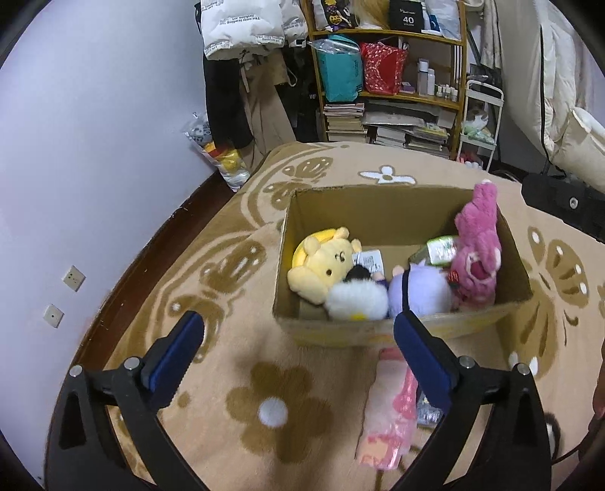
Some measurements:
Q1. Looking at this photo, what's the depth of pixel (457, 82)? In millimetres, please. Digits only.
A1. 702

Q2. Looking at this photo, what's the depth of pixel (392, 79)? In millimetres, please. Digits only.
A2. 773

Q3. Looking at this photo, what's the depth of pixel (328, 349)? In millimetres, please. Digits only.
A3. 247

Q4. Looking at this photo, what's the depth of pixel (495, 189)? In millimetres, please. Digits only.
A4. 165

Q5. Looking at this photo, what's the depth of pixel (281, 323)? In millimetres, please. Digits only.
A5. 171

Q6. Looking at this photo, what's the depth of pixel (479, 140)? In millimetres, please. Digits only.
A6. 744

